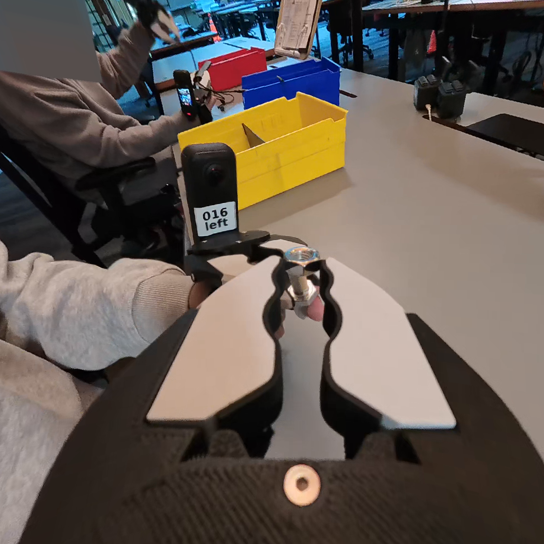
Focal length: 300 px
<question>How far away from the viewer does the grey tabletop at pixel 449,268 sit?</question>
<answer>Roughly 0.346 metres.</answer>
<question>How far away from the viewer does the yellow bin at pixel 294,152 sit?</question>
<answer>Roughly 0.526 metres.</answer>
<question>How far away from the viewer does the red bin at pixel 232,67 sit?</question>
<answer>Roughly 1.347 metres.</answer>
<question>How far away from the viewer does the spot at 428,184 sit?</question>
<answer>Roughly 0.483 metres.</answer>
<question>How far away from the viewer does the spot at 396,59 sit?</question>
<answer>Roughly 2.846 metres.</answer>
